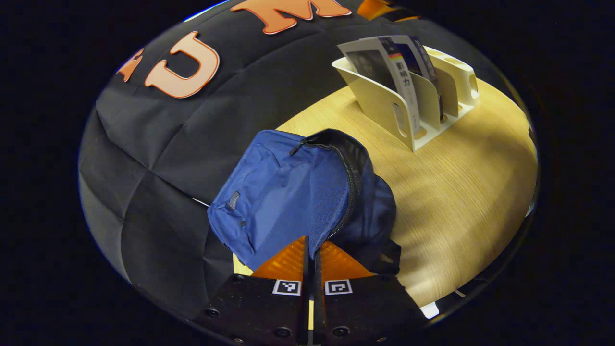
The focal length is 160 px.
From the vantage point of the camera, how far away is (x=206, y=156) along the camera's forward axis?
58.9 cm

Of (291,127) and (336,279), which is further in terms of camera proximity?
(291,127)

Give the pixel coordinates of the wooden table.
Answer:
(461,192)

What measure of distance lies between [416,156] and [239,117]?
613mm

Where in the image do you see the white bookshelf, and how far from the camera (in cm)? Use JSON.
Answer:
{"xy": [384, 105], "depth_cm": 24.8}

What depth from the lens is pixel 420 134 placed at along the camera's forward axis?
273 mm

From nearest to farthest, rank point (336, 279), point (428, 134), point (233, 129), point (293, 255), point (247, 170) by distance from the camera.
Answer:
point (336, 279)
point (293, 255)
point (428, 134)
point (247, 170)
point (233, 129)

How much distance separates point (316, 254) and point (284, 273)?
0.111ft

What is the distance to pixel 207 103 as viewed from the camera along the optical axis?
0.443m

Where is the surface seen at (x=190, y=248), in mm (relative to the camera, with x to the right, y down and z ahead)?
(-499, 347, 451)

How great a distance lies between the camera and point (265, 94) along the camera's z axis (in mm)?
490

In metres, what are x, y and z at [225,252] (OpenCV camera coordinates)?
(-0.368, 0.387, 0.553)

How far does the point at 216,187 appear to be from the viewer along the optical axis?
2.182ft

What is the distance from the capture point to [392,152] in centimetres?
30.7

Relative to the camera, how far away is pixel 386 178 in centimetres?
28.9

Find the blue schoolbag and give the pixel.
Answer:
(278, 192)

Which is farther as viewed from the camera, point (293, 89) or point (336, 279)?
point (293, 89)

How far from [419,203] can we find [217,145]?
2.403ft

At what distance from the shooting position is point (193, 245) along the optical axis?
1.551ft

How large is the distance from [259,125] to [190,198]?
19.50 inches
